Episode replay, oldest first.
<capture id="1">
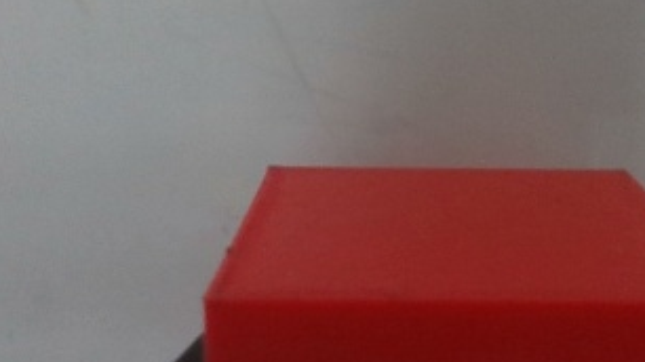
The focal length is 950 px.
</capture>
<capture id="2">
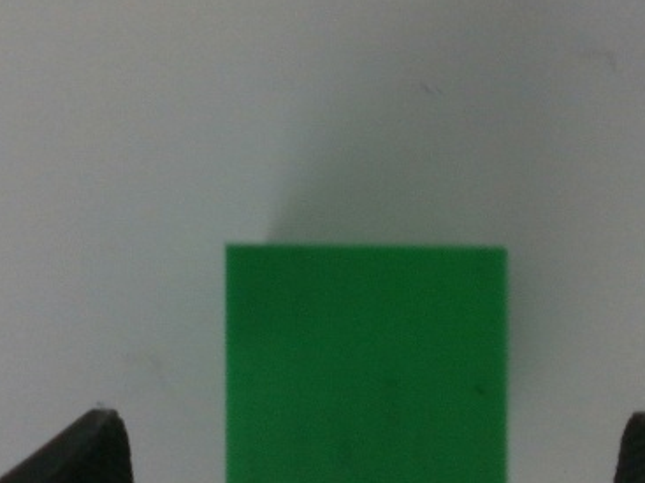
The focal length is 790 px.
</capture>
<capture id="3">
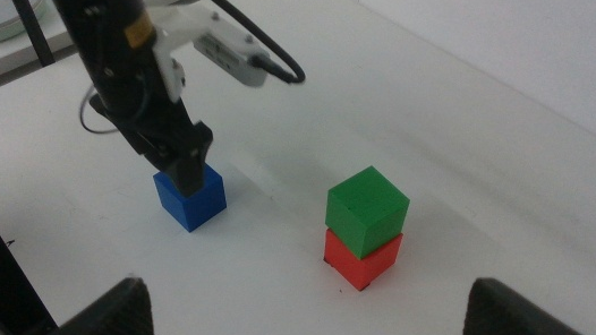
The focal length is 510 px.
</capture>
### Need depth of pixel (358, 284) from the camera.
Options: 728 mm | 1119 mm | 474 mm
474 mm

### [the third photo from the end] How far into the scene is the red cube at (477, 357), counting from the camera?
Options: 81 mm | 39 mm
81 mm

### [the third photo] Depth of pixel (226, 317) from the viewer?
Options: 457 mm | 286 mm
457 mm

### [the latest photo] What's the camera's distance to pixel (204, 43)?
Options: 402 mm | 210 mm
402 mm

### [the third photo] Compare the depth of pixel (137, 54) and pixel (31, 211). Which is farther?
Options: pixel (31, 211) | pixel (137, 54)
pixel (31, 211)

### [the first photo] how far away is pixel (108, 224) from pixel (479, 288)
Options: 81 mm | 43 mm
81 mm

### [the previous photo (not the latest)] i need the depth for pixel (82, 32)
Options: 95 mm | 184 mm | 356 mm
184 mm

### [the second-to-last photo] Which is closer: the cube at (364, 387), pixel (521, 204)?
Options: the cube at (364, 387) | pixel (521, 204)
the cube at (364, 387)

